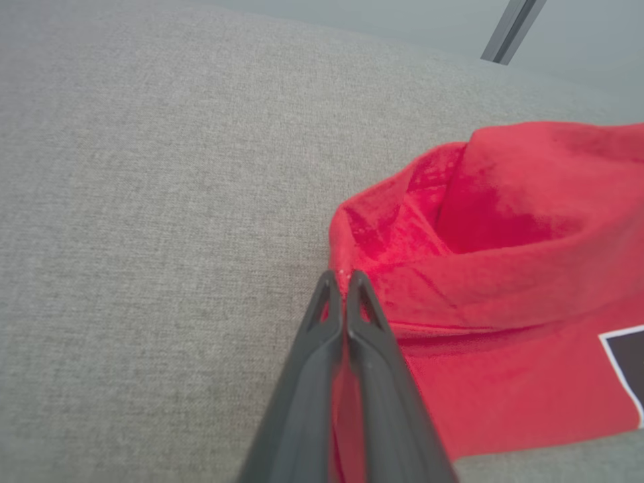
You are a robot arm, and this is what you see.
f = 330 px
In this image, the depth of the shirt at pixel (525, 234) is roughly 0.12 m.
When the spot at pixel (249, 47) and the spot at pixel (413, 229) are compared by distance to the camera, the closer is the spot at pixel (413, 229).
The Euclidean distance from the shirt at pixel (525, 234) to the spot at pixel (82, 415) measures 0.17 m.
